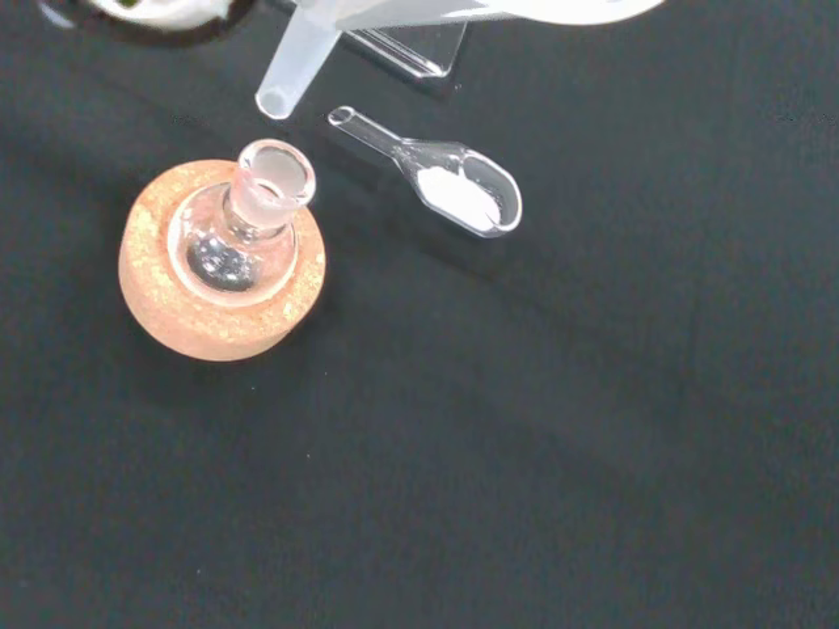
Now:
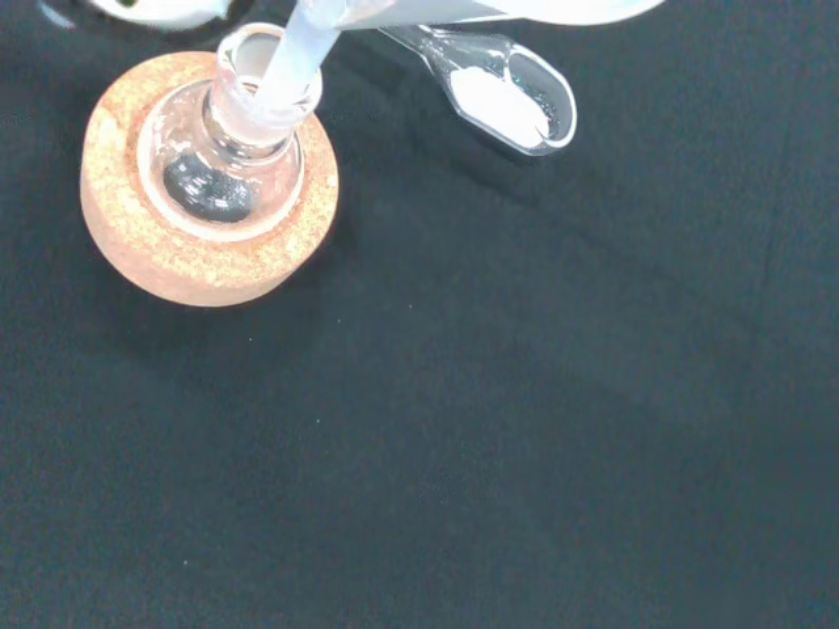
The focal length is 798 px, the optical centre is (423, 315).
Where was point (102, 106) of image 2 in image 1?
[140, 203]
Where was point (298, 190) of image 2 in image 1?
[293, 266]
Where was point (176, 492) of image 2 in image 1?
[191, 512]
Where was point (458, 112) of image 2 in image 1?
[424, 203]
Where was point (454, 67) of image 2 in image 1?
[420, 167]
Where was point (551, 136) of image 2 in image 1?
[501, 222]
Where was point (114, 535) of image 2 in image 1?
[141, 547]
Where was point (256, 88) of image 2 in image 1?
[265, 188]
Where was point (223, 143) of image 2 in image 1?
[236, 228]
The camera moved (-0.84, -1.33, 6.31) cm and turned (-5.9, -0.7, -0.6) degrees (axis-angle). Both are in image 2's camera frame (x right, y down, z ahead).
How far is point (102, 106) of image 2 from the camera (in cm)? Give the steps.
In image 1: (140, 203)
Lens distortion: small
Corrected for the turn = (140, 203) rotated by (5.9, 0.7, 0.6) degrees = (147, 115)
Shift in x = 147 − 102 = 45 px
Pixels from centre = 147 − 423 = -276 px
Depth = (focal length × move right − pixels from centre × move ahead) / shift = (798 × (-0.84) − (-276) × 6.31) / 45 = (-670.32 − (-1741.56)) / 45 = 1071.24 / 45 = 23.8 cm
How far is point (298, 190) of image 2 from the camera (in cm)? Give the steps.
In image 1: (293, 266)
Lens distortion: small
Corrected for the turn = (293, 266) rotated by (5.9, 0.7, 0.6) degrees = (302, 182)
Shift in y = 182 − 190 = -8 px, too small to triangulate
Estimated depth ≈ 25.7 cm
